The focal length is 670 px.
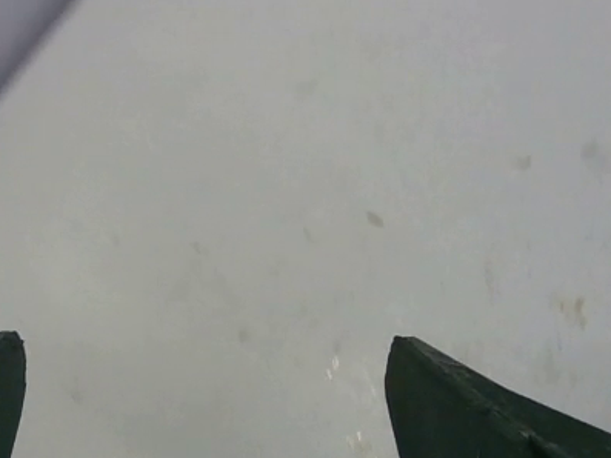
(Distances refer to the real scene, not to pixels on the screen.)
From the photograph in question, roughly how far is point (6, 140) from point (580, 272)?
0.47m

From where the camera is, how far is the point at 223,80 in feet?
1.73

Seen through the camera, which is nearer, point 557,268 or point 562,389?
point 562,389

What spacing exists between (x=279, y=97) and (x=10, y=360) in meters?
0.39

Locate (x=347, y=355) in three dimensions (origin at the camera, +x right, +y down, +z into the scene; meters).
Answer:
(0.023, 0.075, 0.395)

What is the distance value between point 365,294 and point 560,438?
0.32 m

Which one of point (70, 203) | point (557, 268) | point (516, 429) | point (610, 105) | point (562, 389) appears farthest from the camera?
point (70, 203)

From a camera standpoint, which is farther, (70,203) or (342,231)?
(70,203)

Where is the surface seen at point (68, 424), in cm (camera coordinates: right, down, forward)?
(-15.9, 13.2, 42.7)

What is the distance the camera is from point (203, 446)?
394 mm

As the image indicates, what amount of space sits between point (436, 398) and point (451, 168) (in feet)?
1.07

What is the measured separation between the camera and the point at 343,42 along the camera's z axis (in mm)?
507

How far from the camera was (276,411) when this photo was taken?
392 millimetres

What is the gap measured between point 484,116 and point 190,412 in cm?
26.3

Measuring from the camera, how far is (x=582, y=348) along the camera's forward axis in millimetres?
362

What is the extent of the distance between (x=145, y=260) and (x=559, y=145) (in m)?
0.28

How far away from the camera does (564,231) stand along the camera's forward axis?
0.39 m

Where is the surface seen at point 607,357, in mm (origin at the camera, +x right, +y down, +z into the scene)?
(151, 66, 357)

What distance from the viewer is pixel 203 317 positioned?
43.6 cm

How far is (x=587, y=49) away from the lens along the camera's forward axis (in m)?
0.44

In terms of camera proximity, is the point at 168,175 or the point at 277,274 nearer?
the point at 277,274

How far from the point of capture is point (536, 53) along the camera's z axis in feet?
1.49

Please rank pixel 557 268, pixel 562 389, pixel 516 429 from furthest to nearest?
pixel 557 268 → pixel 562 389 → pixel 516 429
